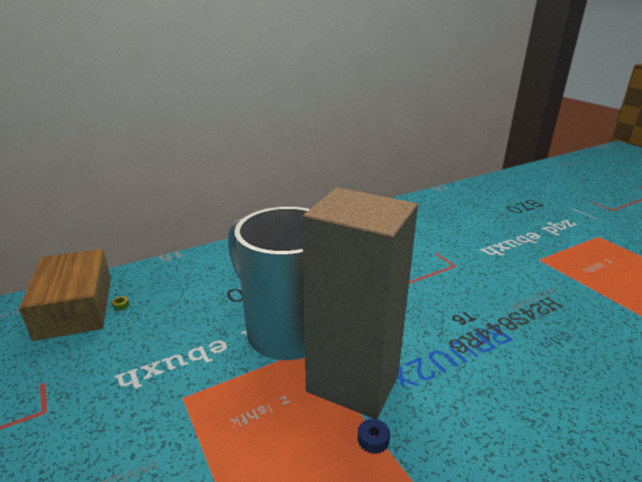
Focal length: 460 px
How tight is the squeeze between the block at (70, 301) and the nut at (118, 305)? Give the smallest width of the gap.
About 5 millimeters.
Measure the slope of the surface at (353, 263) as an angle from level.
About 90°.
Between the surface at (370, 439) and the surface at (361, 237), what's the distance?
About 134 millimeters.
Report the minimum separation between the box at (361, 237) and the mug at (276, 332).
About 9 millimeters.
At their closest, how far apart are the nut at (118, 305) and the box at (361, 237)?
About 192 millimeters.
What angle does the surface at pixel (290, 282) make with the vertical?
About 1°.
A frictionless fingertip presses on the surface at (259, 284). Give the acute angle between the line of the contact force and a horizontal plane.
About 1°.
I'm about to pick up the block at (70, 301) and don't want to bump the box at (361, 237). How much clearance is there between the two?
About 188 millimeters.
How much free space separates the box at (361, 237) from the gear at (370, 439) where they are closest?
About 5 millimeters.
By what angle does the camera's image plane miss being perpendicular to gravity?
About 60°.
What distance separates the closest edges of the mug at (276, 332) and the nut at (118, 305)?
About 101 millimeters.
